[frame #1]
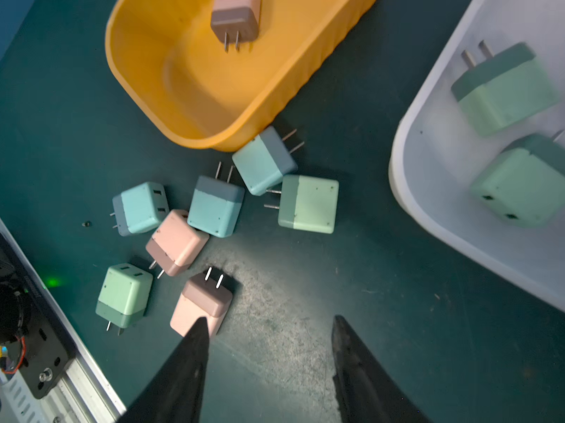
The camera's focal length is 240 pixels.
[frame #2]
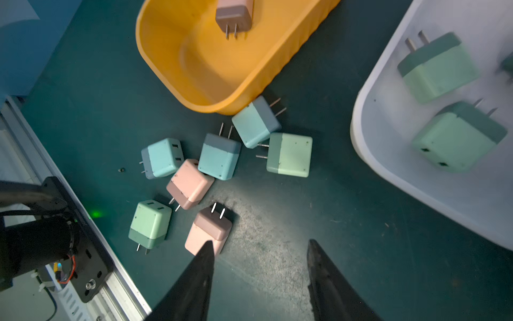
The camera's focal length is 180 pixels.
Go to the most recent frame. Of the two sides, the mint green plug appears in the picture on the right.
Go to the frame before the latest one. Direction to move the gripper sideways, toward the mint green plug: right.
